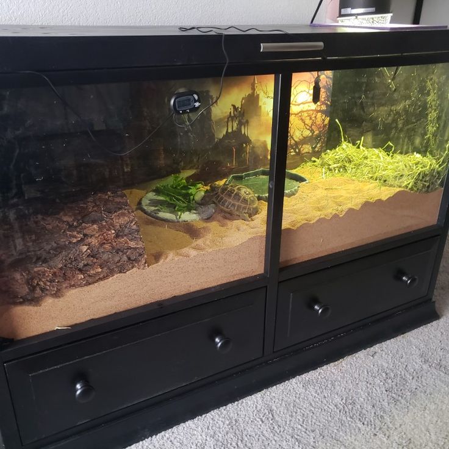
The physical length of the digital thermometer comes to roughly 0.2 feet.
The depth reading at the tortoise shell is 5.8 feet.
